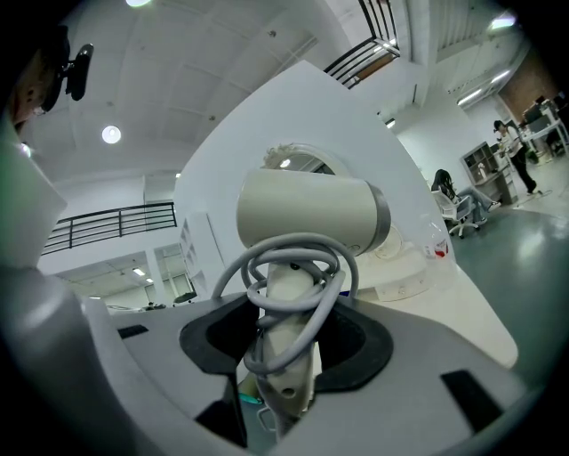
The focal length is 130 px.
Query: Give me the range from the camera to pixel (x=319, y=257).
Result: about 8.5 cm
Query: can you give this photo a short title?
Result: hair dryer in a robot gripper
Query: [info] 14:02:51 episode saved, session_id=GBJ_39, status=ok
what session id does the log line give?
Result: GBJ_39
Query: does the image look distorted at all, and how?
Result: yes, a curved fisheye look with dark corners
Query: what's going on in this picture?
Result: a gripper holds a pale hair dryer with its grey cord wrapped around it, in front of a white table and mirror in a big open room with people in the background.
